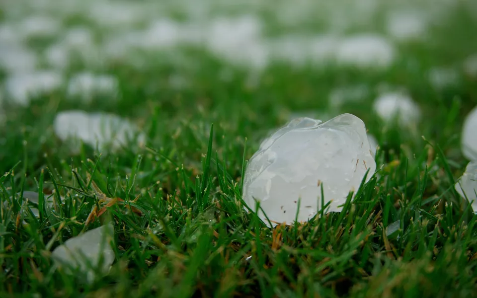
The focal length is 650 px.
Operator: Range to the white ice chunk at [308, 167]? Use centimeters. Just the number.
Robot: 22.8
